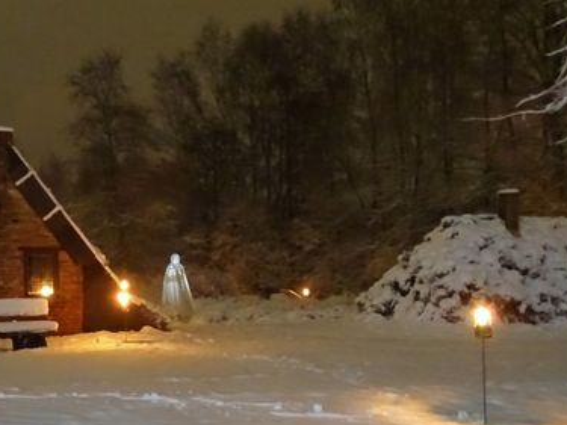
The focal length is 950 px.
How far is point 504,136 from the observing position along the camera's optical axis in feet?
110

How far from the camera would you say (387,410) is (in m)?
12.5

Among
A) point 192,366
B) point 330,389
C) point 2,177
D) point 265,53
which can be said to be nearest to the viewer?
point 330,389

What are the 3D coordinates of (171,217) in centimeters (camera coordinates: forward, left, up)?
(4394, 522, -21)

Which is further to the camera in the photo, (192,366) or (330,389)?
(192,366)

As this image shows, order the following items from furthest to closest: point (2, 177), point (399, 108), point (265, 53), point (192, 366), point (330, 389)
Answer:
point (265, 53) → point (399, 108) → point (2, 177) → point (192, 366) → point (330, 389)

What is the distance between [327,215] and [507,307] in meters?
16.6

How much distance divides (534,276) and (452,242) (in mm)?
2445

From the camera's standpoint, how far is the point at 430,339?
23.9 meters

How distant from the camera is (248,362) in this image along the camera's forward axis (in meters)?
18.1

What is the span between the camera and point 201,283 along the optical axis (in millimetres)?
43289

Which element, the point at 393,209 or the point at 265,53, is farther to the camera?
the point at 265,53

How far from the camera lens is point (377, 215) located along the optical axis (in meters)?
38.2

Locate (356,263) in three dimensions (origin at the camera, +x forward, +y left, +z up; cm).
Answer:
(3948, -300, -213)

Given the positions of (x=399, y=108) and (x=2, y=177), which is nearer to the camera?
(x=2, y=177)

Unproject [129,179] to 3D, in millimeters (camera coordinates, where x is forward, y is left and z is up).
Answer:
(41993, 6893, 1485)

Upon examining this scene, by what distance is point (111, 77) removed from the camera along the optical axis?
140ft

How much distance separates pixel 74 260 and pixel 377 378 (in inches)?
462

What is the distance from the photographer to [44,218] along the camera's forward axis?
2489 cm

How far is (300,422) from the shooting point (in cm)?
1110

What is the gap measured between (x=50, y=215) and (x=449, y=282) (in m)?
11.1

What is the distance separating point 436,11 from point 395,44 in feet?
8.90

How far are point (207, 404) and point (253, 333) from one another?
1239cm
